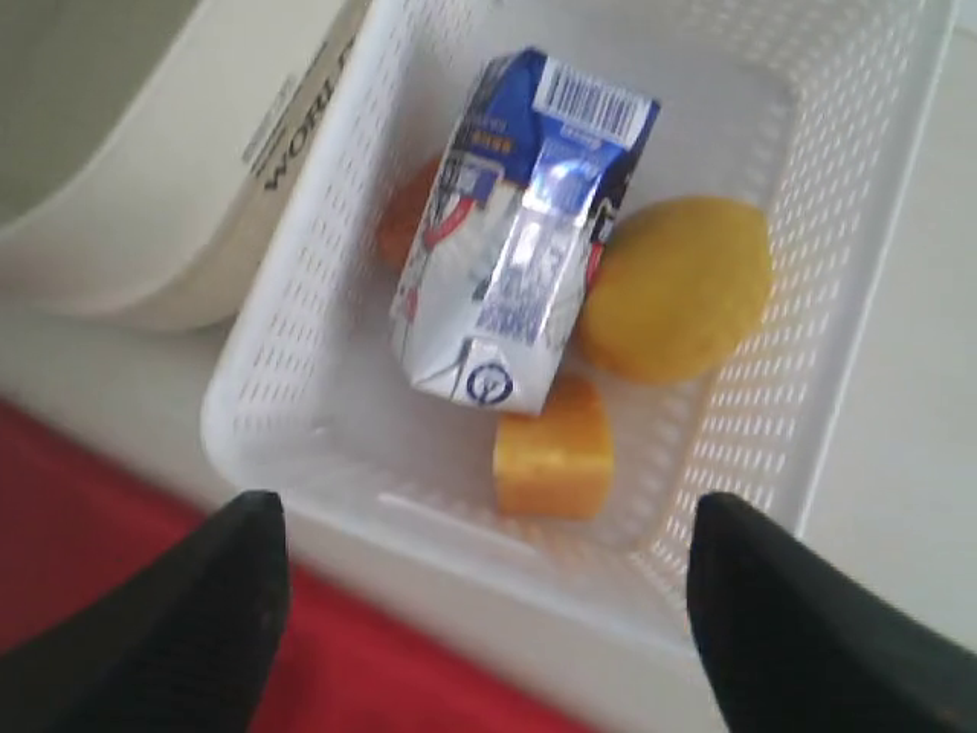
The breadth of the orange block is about 3.3 cm.
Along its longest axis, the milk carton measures 9.8 cm.
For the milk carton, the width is 5.5 cm.
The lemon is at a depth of 22.3 cm.
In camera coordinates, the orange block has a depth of 21.3 cm.
